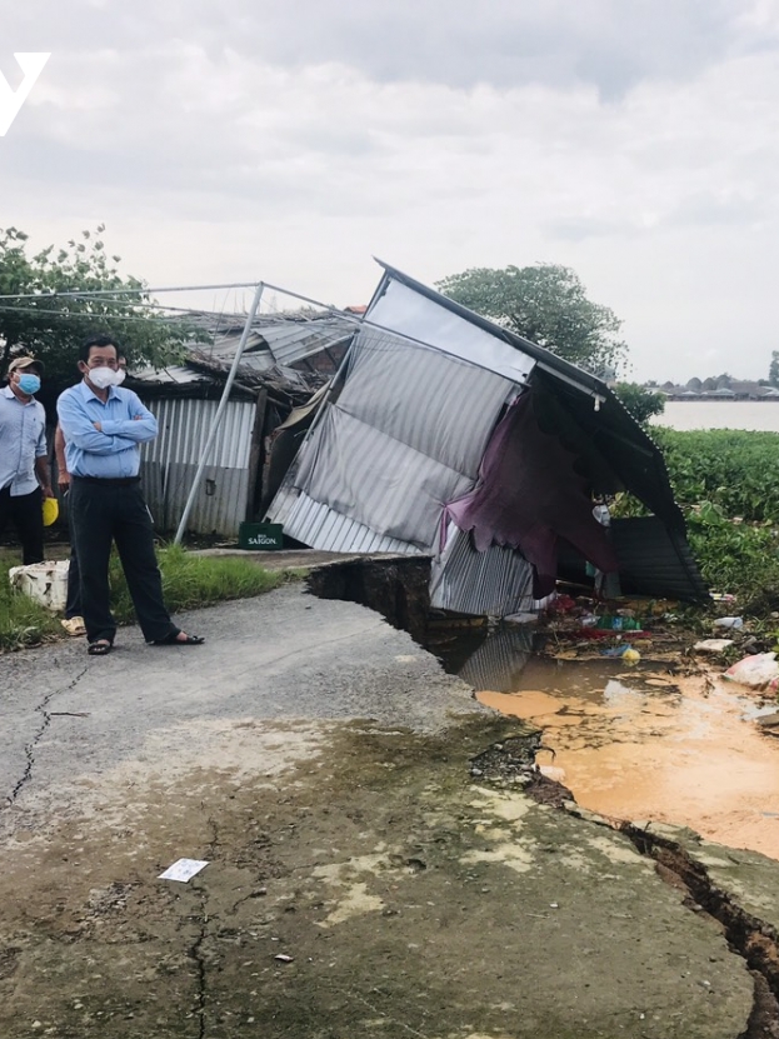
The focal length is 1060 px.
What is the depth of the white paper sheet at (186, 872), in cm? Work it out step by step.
Edges: (158, 877), (208, 863)
Actual size ≈ 14.4 cm
Size in pixels = √((208 − 158)² + (877 − 863)²) = 52 px
Distance from the camera = focal length × actual size / size in pixels = 1060 × 14.4 / 52 = 293.5 cm
